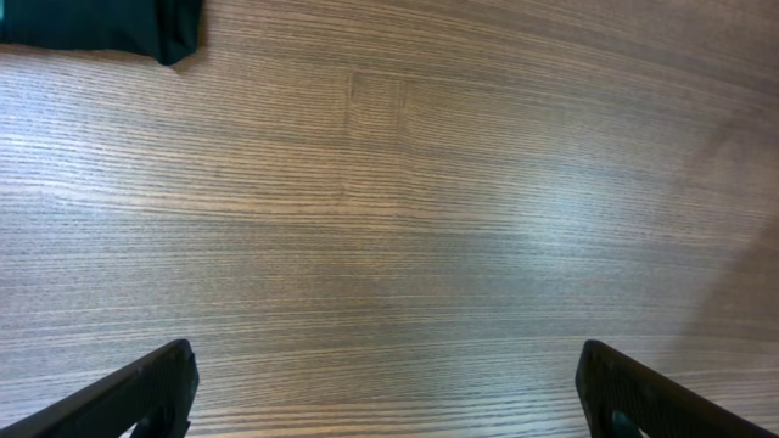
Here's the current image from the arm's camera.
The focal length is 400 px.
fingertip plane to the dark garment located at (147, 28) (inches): 5.8
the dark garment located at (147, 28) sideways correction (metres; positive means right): -0.121
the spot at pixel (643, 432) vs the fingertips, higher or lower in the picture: lower
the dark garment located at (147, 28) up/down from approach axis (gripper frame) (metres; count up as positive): 0.072
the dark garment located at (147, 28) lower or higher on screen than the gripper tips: higher
